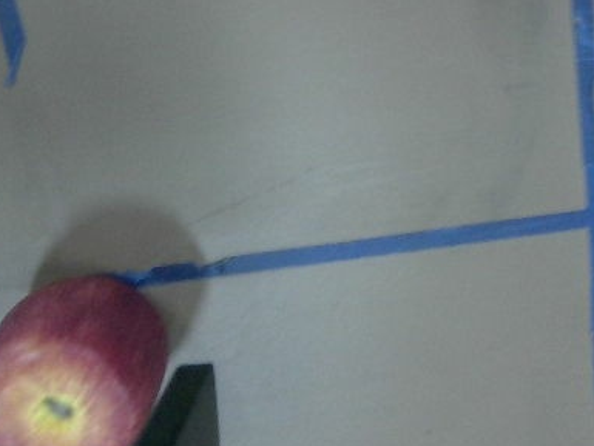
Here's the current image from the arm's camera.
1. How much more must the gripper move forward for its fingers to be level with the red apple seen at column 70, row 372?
11.2 centimeters
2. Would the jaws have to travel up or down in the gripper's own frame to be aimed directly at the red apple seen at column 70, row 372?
Down
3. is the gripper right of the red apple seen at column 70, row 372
Yes
